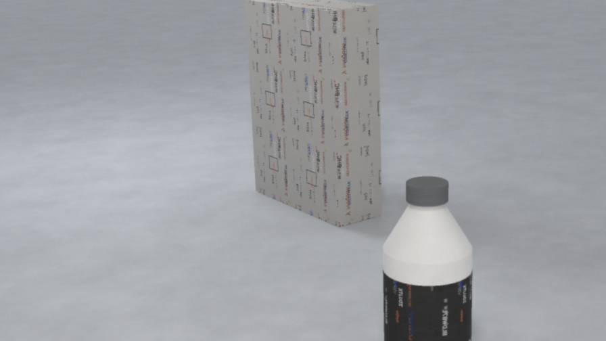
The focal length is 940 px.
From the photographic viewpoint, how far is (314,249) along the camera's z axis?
0.989 meters

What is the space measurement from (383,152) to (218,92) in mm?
546

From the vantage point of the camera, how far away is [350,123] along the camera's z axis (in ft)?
3.370

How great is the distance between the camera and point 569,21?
98.24 inches

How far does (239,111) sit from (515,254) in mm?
768

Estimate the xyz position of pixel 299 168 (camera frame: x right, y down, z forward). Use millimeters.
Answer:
(-4, -2, 1093)

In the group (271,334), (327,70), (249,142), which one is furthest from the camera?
(249,142)

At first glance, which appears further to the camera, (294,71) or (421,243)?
(294,71)

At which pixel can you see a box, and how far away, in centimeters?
(316, 106), 104.0 centimeters

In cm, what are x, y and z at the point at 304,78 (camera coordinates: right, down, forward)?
(0.2, -10.3, 104.9)

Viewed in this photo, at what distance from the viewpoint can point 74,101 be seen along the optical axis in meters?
1.769

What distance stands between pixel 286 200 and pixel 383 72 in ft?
2.755

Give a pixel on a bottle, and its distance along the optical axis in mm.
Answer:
(427,269), 649 mm

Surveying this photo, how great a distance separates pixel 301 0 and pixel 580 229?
404 millimetres

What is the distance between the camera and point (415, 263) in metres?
0.650

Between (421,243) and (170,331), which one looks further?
(170,331)

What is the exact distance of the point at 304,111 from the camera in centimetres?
106.3

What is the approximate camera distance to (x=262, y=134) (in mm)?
1150

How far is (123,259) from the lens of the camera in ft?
3.230
